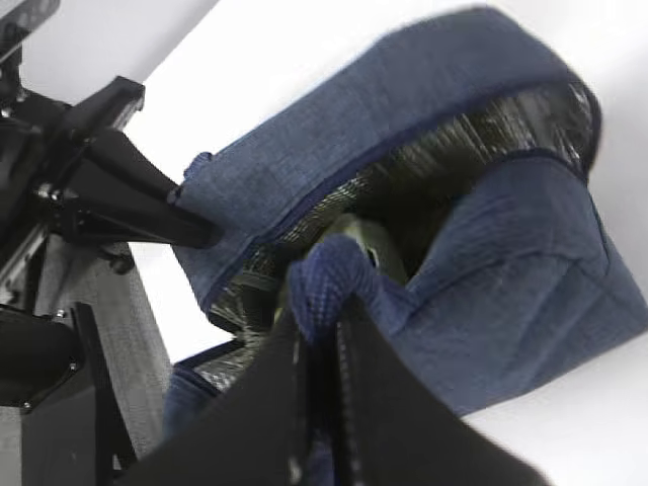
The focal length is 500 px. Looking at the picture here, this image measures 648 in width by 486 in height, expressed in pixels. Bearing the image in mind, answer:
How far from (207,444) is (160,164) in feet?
2.074

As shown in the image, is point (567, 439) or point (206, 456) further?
point (567, 439)

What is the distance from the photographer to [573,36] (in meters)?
0.418

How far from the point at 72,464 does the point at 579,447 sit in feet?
1.511

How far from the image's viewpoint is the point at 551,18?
1.423 ft

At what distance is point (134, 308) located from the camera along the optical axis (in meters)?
1.743

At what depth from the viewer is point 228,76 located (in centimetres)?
64.2

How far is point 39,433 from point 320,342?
57.2 cm

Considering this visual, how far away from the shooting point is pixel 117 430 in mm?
523

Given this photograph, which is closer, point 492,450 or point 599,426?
point 492,450

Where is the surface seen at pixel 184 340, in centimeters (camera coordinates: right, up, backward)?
(-14.9, -12.2, -52.6)

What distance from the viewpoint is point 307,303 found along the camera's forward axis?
0.106 m

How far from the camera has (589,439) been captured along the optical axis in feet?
1.042

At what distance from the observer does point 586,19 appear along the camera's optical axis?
0.417 meters

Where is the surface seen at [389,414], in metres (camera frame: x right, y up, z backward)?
(0.009, -0.027, -0.071)

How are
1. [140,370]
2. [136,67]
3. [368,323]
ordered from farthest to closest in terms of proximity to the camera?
1. [140,370]
2. [136,67]
3. [368,323]

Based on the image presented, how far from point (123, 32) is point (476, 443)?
76.9cm
